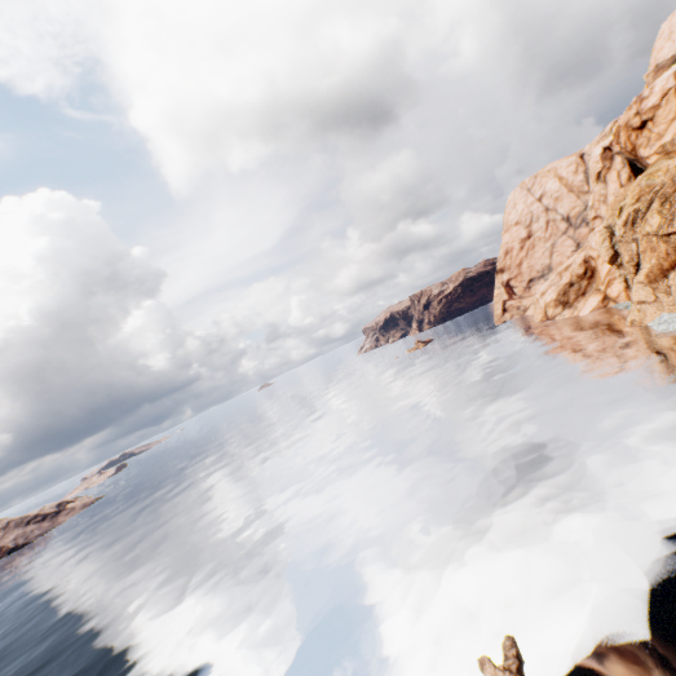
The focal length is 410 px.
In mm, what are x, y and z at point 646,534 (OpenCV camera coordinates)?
(13127, 8350, 16608)

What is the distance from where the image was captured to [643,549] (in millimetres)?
15982

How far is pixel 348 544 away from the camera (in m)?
28.4

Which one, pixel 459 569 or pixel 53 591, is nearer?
pixel 459 569

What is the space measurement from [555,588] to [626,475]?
27.4 ft

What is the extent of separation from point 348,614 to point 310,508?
17055mm

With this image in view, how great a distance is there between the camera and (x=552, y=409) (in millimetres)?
33317

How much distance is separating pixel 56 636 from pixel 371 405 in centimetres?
4693

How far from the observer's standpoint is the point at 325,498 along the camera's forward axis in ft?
128

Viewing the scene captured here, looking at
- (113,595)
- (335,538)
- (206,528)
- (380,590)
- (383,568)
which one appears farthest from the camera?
(206,528)

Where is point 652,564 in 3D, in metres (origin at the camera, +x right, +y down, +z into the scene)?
(12.22, 8.80, 15.19)

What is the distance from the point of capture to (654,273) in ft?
138

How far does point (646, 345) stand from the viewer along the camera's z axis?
120ft

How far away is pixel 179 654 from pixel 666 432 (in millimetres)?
31789

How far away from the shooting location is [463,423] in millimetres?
40321

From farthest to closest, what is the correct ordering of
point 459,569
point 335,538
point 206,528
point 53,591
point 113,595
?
point 53,591, point 206,528, point 113,595, point 335,538, point 459,569

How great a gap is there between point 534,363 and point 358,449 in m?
23.4

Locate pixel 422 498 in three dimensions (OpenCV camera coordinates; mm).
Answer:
(6168, 11640, 29567)

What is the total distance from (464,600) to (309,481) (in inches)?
1167

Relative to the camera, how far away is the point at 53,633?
39385mm

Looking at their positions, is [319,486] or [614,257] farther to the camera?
[614,257]

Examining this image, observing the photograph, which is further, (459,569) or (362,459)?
(362,459)

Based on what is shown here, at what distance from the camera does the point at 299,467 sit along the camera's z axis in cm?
5421
